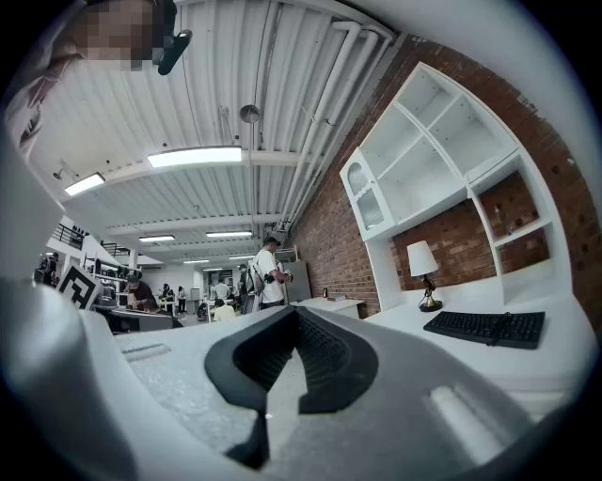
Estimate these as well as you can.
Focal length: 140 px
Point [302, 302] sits 2.064 meters from the camera.
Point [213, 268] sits 4.628 meters from the camera.
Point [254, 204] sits 3.050 meters from the camera.
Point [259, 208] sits 3.277 meters from the camera.
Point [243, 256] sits 4.668 meters from the camera.
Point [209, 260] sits 4.474 meters from the camera.
